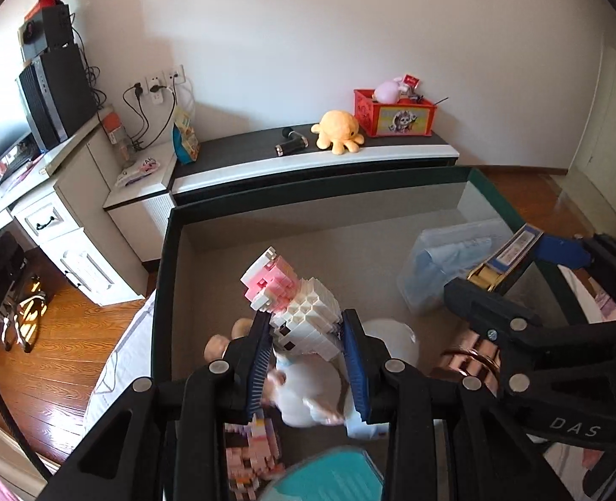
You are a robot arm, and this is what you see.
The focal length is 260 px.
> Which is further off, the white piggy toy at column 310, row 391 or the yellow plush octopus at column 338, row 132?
The yellow plush octopus.
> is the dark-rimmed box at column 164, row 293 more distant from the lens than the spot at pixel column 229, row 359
Yes.
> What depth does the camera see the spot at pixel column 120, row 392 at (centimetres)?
13.8 centimetres.
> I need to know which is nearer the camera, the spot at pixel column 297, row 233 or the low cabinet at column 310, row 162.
The spot at pixel column 297, row 233.
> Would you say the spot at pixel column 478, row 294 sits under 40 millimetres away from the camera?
No.
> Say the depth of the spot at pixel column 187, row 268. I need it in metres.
0.182 metres.
